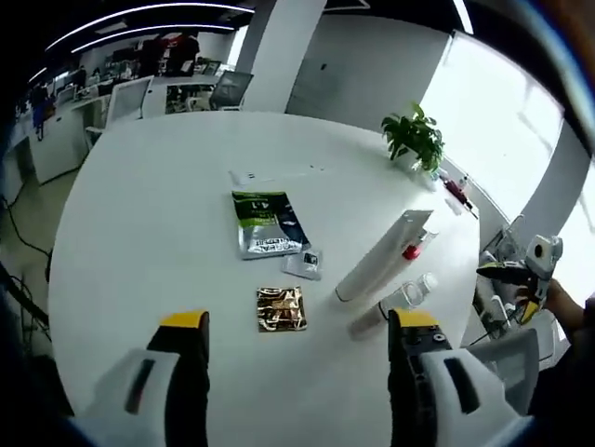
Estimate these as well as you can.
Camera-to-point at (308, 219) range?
~0.386m
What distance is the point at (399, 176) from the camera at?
~0.801m
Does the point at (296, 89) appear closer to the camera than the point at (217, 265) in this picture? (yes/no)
no
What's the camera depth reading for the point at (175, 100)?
~2.611m
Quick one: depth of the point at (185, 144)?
~0.458m
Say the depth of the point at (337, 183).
~0.534m
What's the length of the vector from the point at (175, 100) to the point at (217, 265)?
~4.064m
